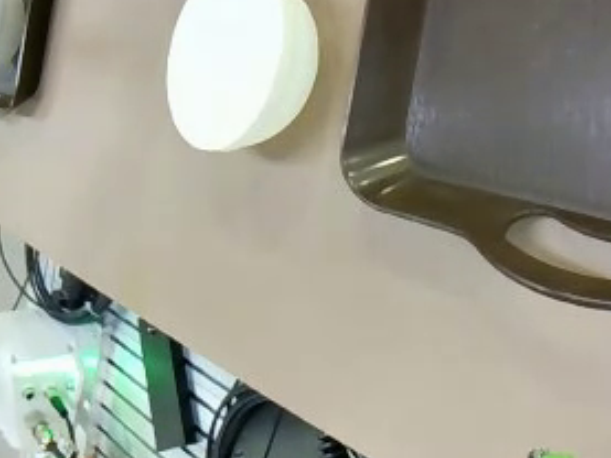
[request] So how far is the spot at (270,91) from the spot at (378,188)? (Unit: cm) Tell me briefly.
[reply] About 8.1 centimeters.
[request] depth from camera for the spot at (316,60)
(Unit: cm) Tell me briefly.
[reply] 46.1 centimeters from the camera.
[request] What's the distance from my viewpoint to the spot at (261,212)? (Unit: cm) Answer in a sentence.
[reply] It's roughly 49.6 centimeters from the lens.
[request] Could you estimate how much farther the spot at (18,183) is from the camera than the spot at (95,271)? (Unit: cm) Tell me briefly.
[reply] Around 15.2 centimeters, I think.
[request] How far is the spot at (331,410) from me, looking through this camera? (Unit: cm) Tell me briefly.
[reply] Maybe 43.8 centimeters.
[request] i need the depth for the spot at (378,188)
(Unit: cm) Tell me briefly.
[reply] Roughly 39.2 centimeters.
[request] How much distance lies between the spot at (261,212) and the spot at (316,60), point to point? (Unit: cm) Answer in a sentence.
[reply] My estimate is 10.1 centimeters.
